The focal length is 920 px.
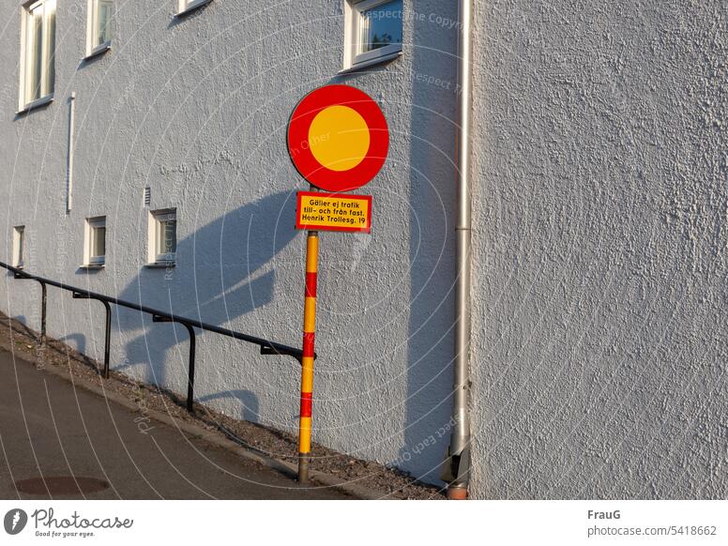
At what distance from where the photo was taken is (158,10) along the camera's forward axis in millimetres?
10139

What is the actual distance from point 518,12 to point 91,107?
7.28 m

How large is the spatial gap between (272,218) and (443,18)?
8.19 ft

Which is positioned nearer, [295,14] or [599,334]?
[599,334]

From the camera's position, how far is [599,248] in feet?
17.0

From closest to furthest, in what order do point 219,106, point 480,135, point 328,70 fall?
1. point 480,135
2. point 328,70
3. point 219,106

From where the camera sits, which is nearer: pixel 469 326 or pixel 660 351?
pixel 660 351

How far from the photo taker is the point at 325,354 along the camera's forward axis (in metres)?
7.44

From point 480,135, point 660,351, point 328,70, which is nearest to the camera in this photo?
point 660,351

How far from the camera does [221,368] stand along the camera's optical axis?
8768 mm

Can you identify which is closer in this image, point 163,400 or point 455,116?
point 455,116

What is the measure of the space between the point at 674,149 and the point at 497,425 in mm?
2065

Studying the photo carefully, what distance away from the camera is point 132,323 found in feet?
34.1

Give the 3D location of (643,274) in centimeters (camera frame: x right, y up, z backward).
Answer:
(149, -1, -492)

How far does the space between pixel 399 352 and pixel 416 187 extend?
47.1 inches

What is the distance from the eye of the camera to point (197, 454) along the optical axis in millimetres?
7264

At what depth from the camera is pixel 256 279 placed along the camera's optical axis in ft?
27.2

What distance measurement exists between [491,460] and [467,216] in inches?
62.3

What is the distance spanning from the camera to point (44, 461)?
674 cm

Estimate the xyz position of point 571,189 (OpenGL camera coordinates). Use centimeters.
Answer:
(121, 48, -537)

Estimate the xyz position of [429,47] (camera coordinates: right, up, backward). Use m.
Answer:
(0.46, 1.58, -6.46)

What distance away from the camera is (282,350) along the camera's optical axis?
21.9 feet

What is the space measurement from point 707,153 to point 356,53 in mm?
3483
